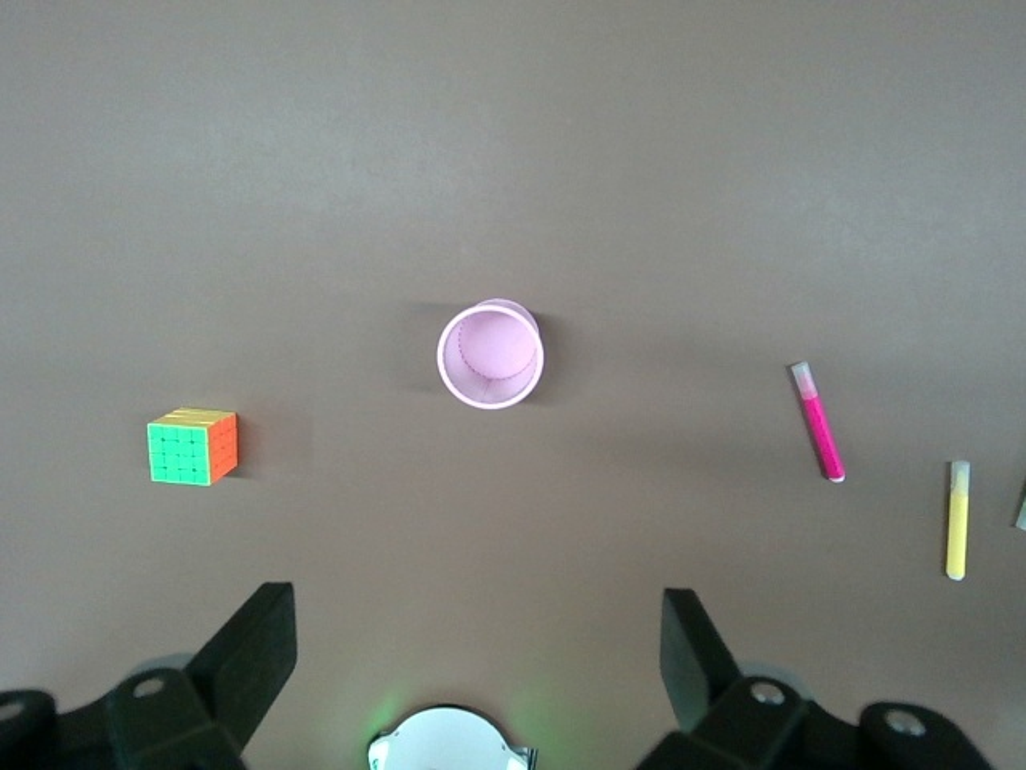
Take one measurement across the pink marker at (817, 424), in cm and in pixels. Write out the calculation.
Physical size ≈ 13.0 cm
Endpoints: (796, 363), (837, 481)
Apparent size = √((837 − 796)² + (481 − 363)²) = 125 px
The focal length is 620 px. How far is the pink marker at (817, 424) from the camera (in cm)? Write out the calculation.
Distance from the camera = focal length × physical size ÷ apparent size = 620 × 13.0 ÷ 125 = 64.5 cm
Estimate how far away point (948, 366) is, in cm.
61.0
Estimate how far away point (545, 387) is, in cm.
63.0
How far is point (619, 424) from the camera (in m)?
0.636
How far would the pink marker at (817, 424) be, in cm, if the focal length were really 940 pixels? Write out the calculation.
Distance from the camera = focal length × physical size ÷ apparent size = 940 × 13.0 ÷ 125 = 97.8 cm
